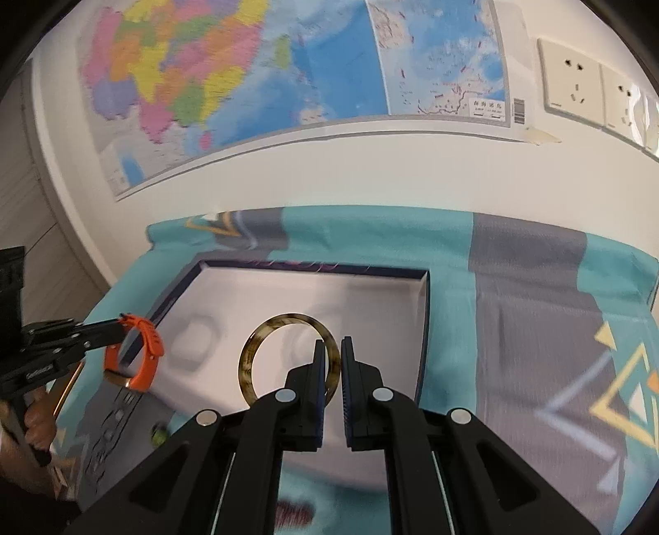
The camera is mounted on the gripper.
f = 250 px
The extra depth of the box near x=371, y=296 over the watch near x=150, y=350 is 4.1 inches.
The spot at pixel x=203, y=442 has a depth from the camera of 2.0 inches.
The real-world distance between the map near x=247, y=82 and the watch near x=150, y=350 is approximately 12.6 inches.
The map near x=247, y=82 has a depth from the camera of 9.2 inches.
